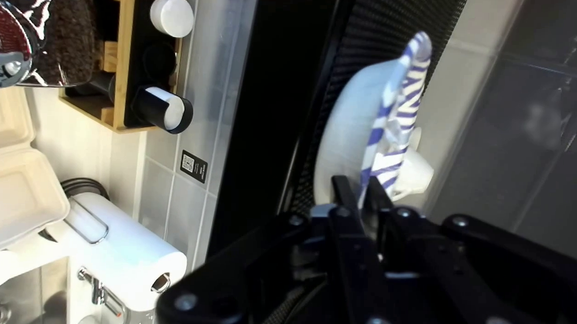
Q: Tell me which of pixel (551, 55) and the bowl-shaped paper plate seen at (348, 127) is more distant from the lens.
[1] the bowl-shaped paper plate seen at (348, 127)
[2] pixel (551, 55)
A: [2]
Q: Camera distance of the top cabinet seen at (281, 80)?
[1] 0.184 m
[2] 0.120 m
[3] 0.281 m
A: [1]
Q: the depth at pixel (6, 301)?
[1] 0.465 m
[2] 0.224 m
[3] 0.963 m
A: [3]
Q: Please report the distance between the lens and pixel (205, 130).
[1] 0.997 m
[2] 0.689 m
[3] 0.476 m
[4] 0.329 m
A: [2]
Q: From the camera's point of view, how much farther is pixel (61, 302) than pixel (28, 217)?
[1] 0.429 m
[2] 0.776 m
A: [1]
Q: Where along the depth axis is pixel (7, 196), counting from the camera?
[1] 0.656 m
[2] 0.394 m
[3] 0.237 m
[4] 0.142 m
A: [1]
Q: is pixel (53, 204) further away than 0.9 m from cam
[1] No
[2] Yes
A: [1]
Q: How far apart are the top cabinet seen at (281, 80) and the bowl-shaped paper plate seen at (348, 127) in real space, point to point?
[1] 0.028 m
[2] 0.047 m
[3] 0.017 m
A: [2]
